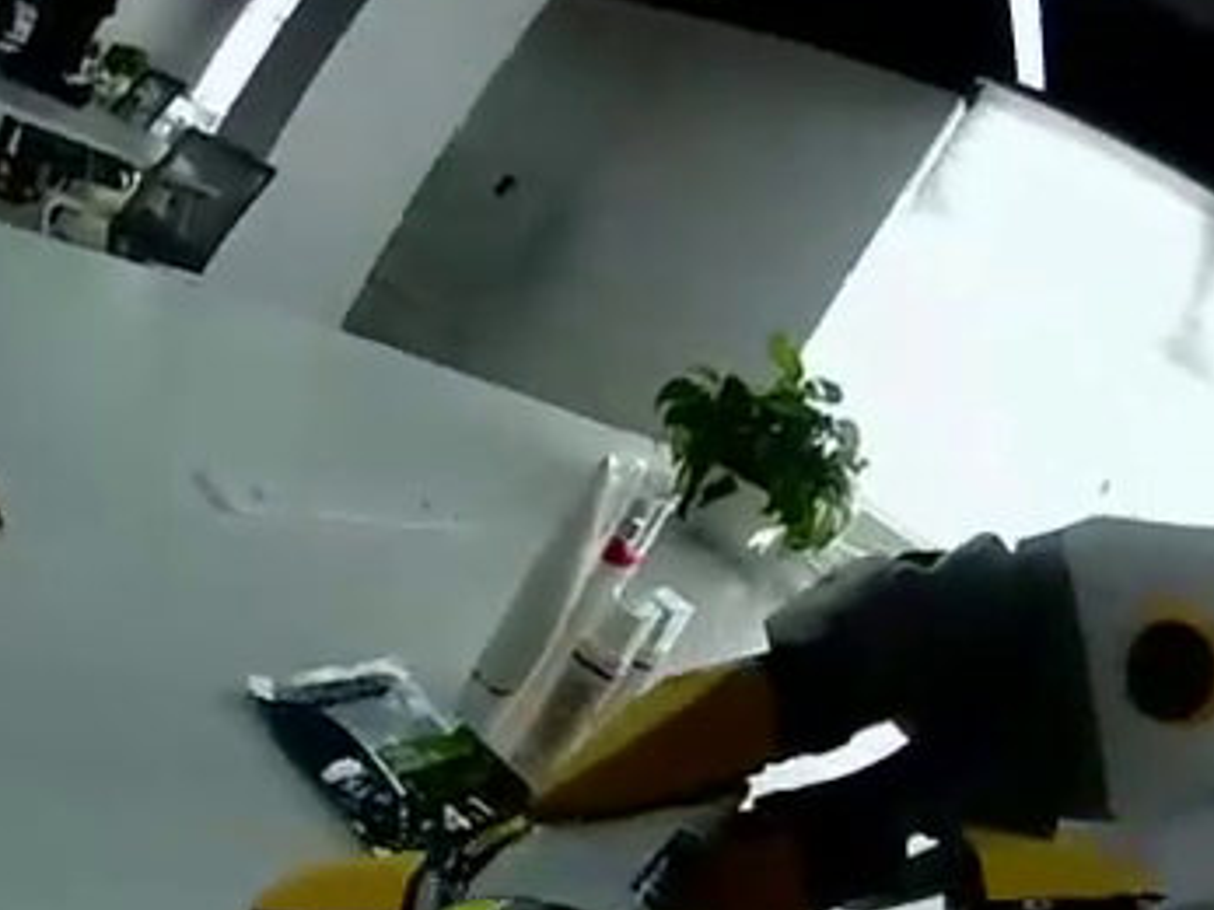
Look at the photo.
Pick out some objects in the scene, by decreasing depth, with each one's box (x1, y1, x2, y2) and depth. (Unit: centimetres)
1. green potted plant: [658, 336, 864, 553]; 116.3 cm
2. white plastic tube: [458, 455, 640, 735]; 39.3 cm

